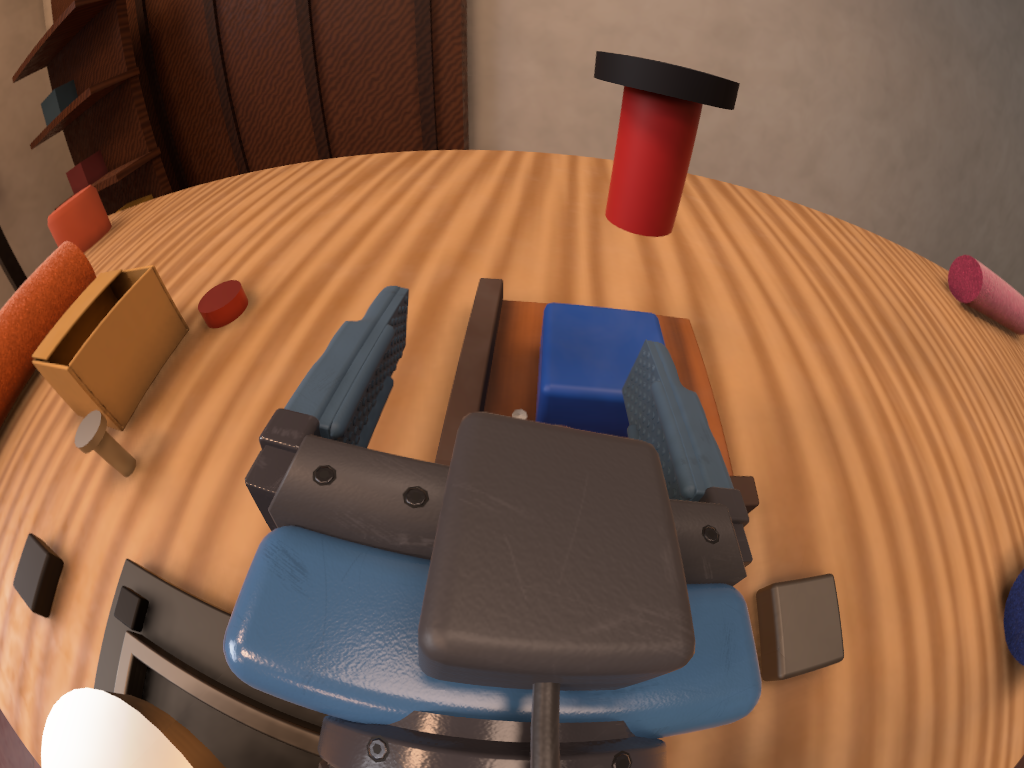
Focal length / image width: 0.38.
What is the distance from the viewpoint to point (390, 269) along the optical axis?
15.27 inches

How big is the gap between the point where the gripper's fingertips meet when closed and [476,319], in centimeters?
13.4

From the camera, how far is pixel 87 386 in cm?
19.6

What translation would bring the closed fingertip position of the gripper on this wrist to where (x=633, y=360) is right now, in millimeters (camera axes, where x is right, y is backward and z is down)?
(69, -72, 3)

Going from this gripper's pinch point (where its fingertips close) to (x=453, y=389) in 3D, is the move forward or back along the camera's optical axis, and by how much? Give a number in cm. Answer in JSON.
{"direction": "forward", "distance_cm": 8.4}

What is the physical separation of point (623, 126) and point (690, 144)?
2.9 cm

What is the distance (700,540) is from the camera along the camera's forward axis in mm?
71

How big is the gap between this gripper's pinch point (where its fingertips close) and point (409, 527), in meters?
0.106

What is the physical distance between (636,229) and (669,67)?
0.248ft

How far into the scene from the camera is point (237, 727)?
0.365 feet

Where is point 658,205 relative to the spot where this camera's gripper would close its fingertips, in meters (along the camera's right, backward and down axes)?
(0.059, 0.007, -0.060)

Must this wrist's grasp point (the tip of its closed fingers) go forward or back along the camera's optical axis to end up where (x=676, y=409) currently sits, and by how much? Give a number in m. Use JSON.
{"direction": "back", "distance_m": 0.037}

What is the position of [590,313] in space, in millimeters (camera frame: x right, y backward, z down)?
(52, -257, -47)

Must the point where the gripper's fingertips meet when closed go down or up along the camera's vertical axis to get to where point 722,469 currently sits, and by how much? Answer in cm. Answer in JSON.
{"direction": "down", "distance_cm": 4.2}

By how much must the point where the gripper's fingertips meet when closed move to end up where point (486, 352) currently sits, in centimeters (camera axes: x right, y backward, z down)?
(-2.2, -10.6, -0.4)

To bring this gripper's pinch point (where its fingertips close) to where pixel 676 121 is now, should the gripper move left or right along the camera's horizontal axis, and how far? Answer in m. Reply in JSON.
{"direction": "right", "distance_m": 0.059}

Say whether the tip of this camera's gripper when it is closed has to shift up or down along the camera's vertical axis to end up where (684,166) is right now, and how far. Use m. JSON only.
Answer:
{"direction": "up", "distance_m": 0.075}

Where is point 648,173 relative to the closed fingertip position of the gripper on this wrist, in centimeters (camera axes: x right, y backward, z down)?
(5.2, 1.8, -7.0)

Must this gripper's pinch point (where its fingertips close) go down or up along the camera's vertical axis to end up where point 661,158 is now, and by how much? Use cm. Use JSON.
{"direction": "up", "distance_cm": 7.4}
